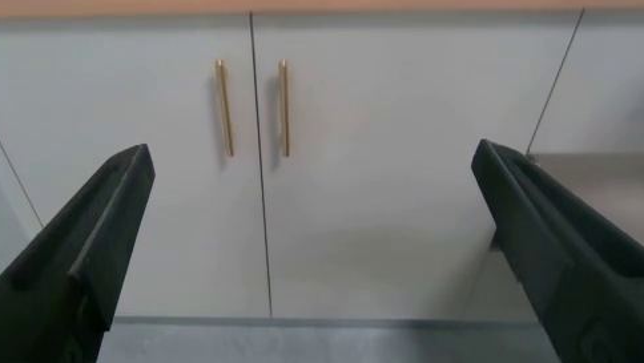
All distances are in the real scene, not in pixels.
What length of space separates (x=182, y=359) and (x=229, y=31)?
0.731 meters

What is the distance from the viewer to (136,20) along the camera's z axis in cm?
47.5

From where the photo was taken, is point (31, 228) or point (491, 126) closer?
point (491, 126)

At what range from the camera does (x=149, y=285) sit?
0.795 m

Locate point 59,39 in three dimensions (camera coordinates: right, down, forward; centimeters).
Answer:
(-31.0, -16.8, 48.2)

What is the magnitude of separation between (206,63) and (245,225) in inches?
11.31

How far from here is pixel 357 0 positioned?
1.555 feet

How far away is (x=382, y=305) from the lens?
0.866 metres

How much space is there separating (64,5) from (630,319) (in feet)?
1.810

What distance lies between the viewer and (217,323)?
0.976 meters

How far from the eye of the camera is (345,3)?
18.65 inches

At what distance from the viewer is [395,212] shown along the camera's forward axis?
697 mm

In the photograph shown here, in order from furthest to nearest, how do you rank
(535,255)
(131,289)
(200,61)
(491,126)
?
1. (131,289)
2. (491,126)
3. (200,61)
4. (535,255)

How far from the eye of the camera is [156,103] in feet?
1.790

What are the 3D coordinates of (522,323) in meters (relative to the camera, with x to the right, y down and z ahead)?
(0.443, 0.317, 1.013)

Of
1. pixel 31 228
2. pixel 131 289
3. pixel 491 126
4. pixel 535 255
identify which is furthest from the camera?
pixel 131 289

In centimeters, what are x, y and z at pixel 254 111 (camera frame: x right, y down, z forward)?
(-8.9, -9.3, 56.4)

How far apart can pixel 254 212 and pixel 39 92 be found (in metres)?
0.343

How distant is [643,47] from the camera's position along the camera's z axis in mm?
536

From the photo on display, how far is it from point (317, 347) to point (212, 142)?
570 mm

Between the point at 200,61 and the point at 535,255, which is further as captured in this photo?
the point at 200,61

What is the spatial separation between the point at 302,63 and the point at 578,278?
472mm
